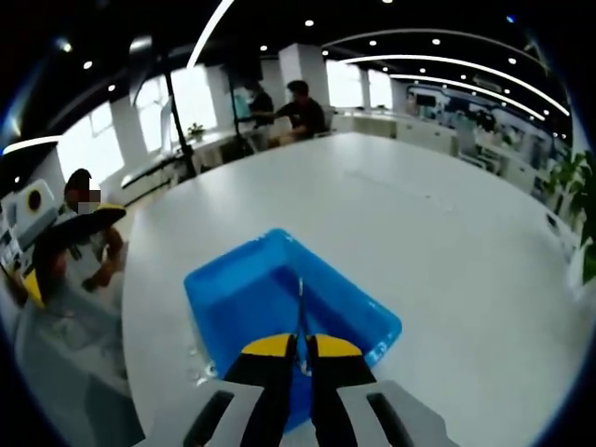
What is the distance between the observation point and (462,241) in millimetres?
241

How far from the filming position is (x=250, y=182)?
50.7 cm

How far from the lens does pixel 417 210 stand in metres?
0.321

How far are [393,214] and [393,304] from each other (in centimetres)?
18.5

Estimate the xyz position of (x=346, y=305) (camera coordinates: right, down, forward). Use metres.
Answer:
(0.040, 0.059, 0.161)

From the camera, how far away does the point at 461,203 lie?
330 mm

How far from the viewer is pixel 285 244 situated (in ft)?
0.714

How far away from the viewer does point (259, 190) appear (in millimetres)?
455

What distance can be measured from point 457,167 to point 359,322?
29.16 inches

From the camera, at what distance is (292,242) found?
202 millimetres

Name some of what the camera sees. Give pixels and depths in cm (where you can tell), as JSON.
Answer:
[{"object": "tweezers", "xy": [301, 306]}, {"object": "blue container", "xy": [250, 289], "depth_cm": 22.3}]

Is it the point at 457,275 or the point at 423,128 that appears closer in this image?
the point at 457,275

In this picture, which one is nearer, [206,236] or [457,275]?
[457,275]

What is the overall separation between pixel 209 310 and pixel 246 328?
2.05 inches

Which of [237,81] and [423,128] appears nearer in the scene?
[237,81]

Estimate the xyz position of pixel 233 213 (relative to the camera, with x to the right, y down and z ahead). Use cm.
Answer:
(-13.6, -4.9, 38.1)

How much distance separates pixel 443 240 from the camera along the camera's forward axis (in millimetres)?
251

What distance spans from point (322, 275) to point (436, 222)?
0.839 feet
